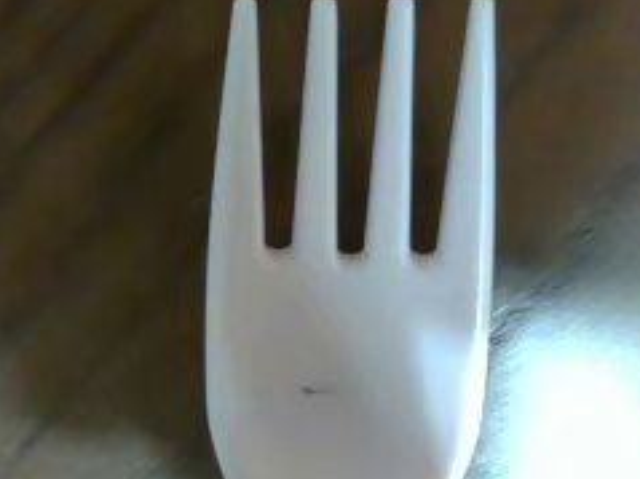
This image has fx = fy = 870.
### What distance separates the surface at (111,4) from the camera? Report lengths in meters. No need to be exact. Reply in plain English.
The range from the camera to the surface at (111,4) is 0.07 m.

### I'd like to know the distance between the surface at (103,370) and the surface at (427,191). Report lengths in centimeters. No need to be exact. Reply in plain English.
Going straight from the surface at (103,370) to the surface at (427,191) covers 4 cm.

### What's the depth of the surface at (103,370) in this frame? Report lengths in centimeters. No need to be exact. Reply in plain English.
Relative to the camera, the surface at (103,370) sits at a depth of 8 cm.

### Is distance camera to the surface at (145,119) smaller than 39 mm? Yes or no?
no

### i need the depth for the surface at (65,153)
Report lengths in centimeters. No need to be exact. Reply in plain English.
From where the picture was taken, the surface at (65,153) is about 8 cm away.

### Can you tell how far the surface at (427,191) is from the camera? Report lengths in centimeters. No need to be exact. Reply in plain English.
The camera sees the surface at (427,191) at a depth of 7 cm.

